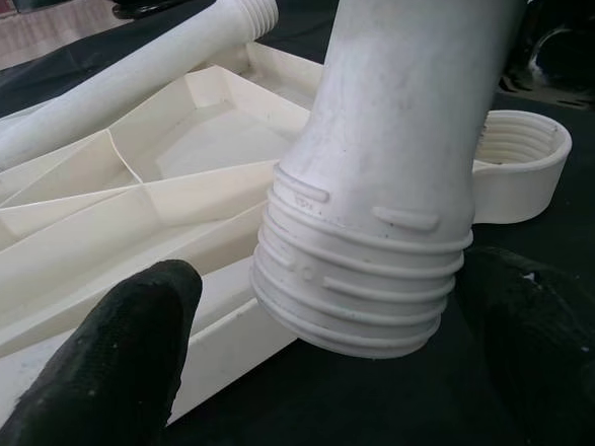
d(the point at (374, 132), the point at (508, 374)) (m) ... 0.051
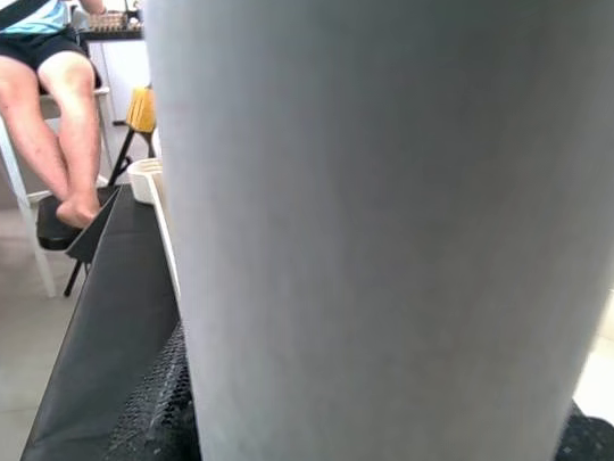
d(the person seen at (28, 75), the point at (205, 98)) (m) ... 1.238
